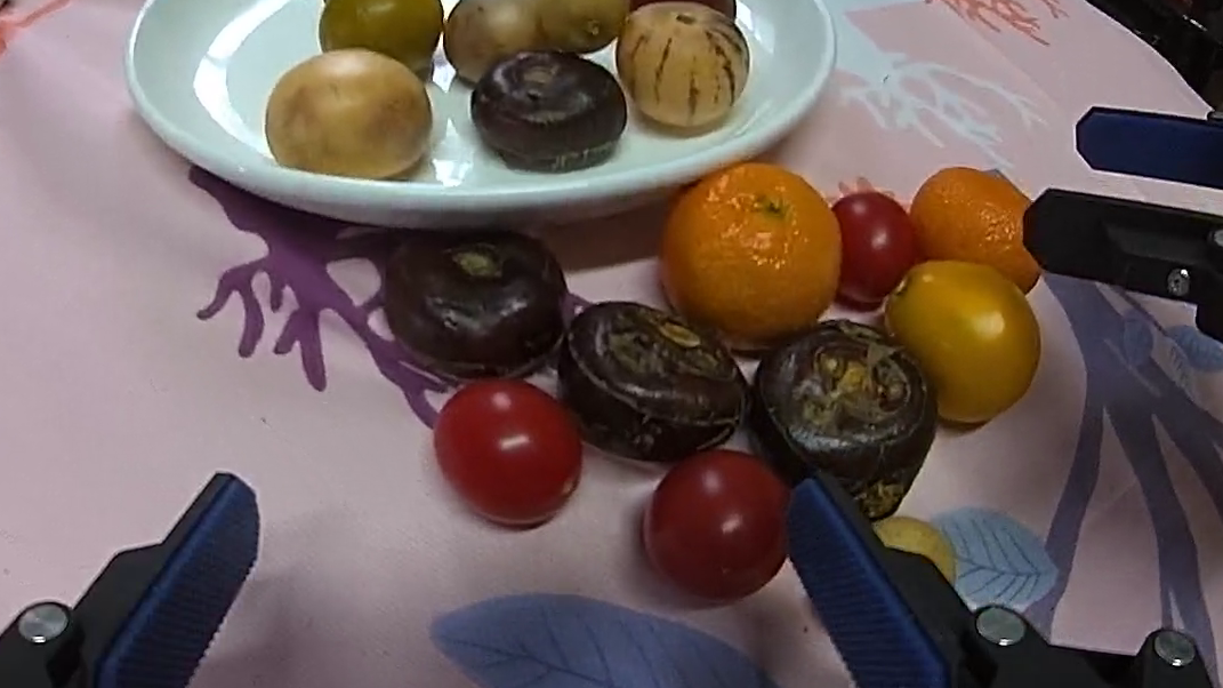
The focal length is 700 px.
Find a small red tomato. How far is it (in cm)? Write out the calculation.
Position in the image: (509, 447)
Edges: (455, 394), (564, 504)
Apparent span = √((564 - 455)² + (504 - 394)²) = 155 px
Real span ≈ 3.0 cm
Depth = focal length · real span / apparent span = 700 · 3.0 / 155 = 13.5 cm
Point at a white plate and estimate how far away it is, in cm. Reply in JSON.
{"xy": [231, 18], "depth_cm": 25.4}
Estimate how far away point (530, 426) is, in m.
0.131
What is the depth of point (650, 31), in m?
0.198
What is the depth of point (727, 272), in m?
0.153
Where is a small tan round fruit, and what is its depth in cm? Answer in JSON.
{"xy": [351, 112], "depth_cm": 17.2}
